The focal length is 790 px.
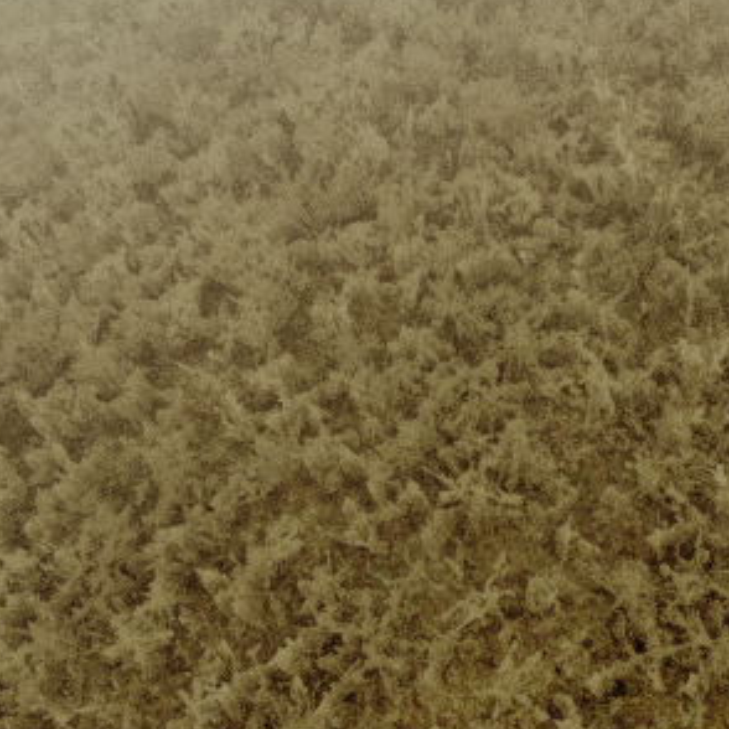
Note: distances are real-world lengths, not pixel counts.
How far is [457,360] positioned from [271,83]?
3596 mm

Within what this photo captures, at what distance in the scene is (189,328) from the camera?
6.84m

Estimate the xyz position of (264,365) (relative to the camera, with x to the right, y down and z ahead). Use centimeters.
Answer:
(-74, -3, 599)

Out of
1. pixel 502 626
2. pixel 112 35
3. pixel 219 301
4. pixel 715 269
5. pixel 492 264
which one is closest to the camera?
pixel 502 626

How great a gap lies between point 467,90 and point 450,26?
1156 millimetres

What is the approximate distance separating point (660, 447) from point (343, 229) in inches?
130

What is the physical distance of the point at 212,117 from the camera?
7601mm

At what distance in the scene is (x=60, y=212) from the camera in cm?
793

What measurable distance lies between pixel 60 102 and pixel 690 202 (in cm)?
645

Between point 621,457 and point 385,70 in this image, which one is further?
point 385,70

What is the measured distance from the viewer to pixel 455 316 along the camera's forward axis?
5.91m

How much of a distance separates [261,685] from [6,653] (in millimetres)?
1609

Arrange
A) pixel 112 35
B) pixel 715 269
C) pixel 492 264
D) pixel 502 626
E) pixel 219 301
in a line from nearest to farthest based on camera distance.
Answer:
pixel 502 626, pixel 715 269, pixel 492 264, pixel 219 301, pixel 112 35

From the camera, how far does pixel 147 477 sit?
5.91m

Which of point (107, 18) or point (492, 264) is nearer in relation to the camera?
point (492, 264)

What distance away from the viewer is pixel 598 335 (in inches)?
234

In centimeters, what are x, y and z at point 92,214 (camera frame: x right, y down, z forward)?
(-247, -140, 722)

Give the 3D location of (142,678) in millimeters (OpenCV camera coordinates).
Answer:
(-1367, 1892, 5363)

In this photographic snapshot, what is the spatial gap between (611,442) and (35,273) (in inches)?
206

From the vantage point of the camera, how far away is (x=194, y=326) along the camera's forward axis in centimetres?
667

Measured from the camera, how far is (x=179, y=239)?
6810 millimetres

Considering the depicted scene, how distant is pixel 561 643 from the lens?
5105 millimetres

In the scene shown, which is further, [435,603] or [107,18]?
[107,18]
